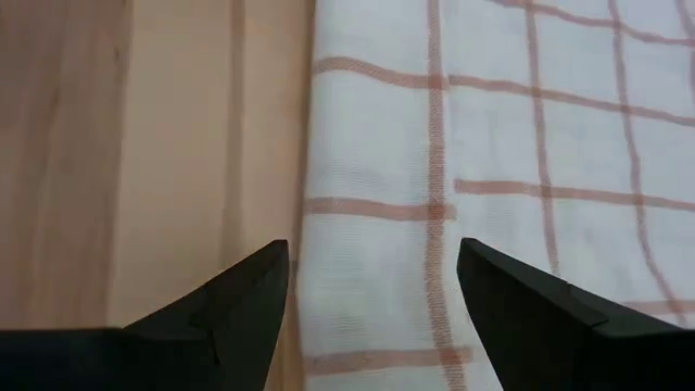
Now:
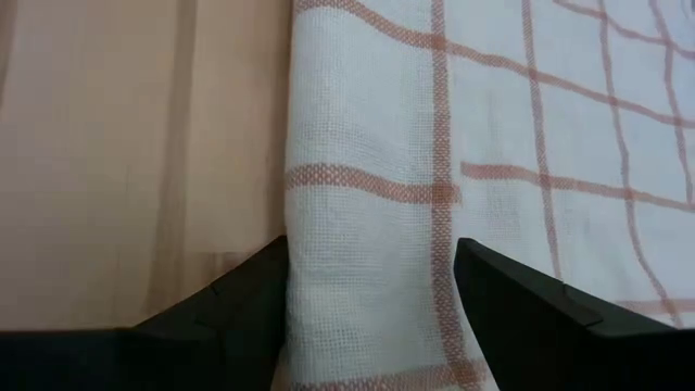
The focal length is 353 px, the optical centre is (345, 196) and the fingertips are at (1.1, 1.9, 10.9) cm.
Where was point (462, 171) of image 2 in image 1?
[458, 189]
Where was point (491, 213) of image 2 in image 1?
[487, 223]
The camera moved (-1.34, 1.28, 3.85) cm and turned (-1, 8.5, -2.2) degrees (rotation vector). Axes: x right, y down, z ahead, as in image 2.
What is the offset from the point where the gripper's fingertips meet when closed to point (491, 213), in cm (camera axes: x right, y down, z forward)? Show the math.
In image 1: (487, 223)
Lens distortion: small
With the camera's turn undone = (487, 223) rotated by (1, -8.5, 2.2) degrees = (428, 220)
Parallax in x = 428 - 491 = -63 px
Pixels from centre = 428 - 345 = 83 px
Depth = (focal length × move right - pixels from centre × move ahead) / parallax = (353 × (-1.34) - 83 × 3.85) / (-63) = (-473.02 - 319.55) / (-63) = -792.57 / (-63) = 12.6 cm
Right of the camera = (x - centre x) × depth / focal length = (491 - 345) × 12.6 / 353 = 5.2 cm
Down from the camera = (y - centre y) × depth / focal length = (213 - 196) × 12.6 / 353 = 0.6 cm
From the fingertips = (right, down, depth) - fingertips = (5.2, 0.6, 12.6) - (1.1, 1.9, 10.9) = (4.1, -1.3, 1.7) cm
Between the fingers? no
